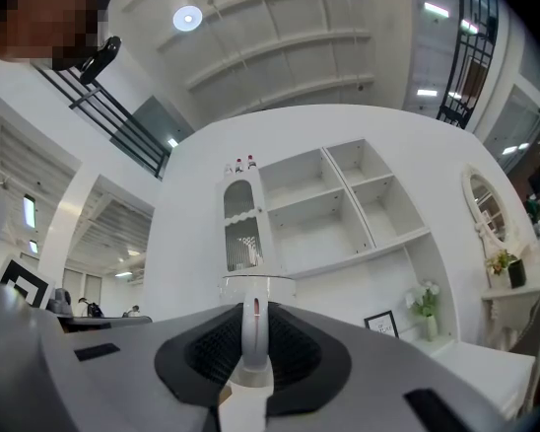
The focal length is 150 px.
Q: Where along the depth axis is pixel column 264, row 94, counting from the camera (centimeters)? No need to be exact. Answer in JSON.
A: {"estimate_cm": 394}
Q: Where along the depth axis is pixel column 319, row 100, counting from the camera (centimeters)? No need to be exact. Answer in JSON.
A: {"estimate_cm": 413}
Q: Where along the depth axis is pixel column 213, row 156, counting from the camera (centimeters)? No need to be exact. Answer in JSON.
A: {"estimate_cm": 166}
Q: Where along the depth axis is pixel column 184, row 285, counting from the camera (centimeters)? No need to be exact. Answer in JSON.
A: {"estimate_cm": 95}
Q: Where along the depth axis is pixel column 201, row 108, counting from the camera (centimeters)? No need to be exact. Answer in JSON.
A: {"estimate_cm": 384}
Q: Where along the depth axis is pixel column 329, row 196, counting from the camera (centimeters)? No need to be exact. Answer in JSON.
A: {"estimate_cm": 73}
